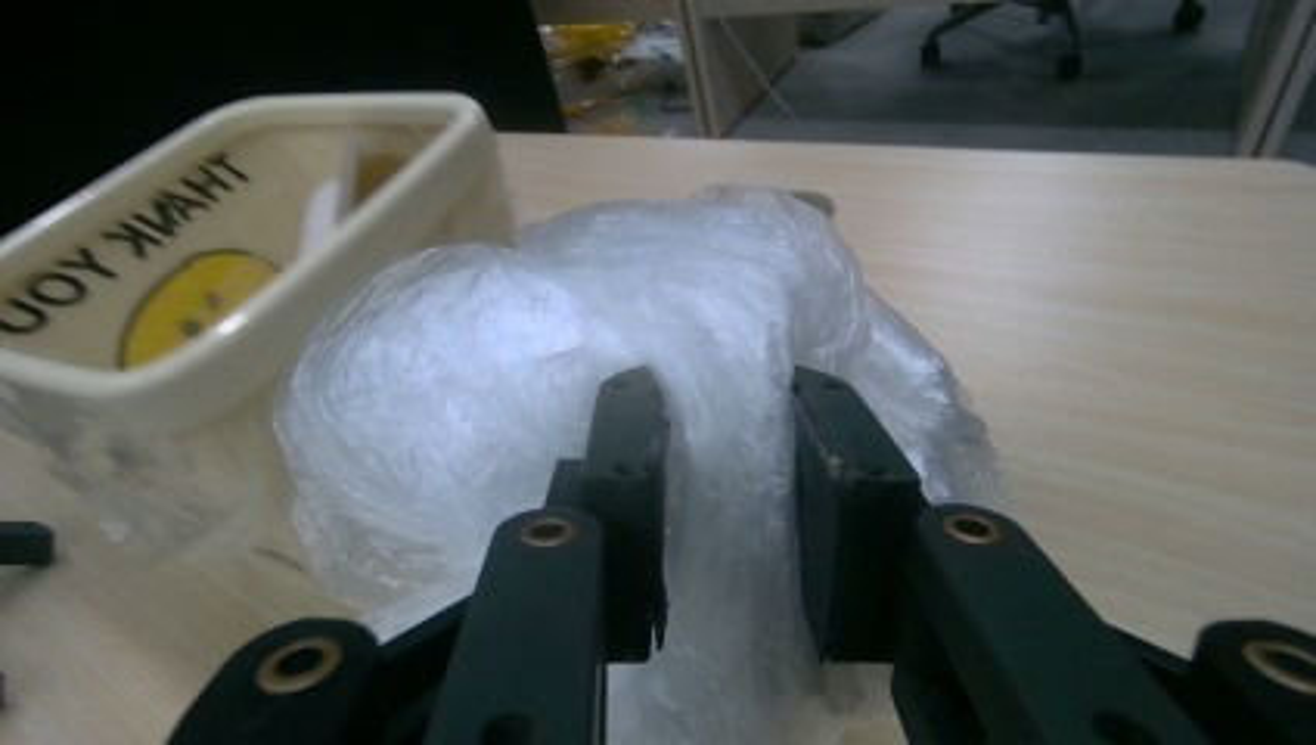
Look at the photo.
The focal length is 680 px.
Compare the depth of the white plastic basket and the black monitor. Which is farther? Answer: The black monitor
